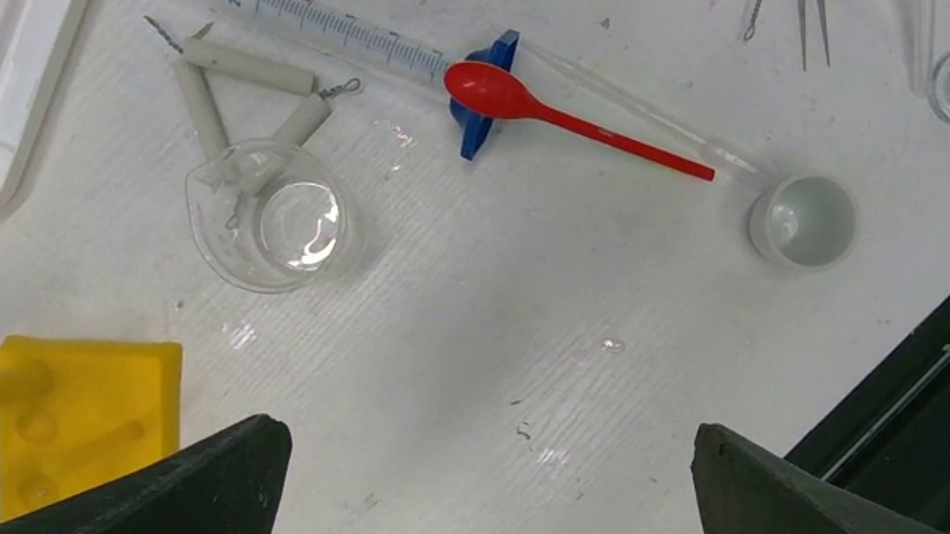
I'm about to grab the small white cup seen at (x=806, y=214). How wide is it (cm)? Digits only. 4.8
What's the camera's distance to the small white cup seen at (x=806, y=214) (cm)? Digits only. 33.9
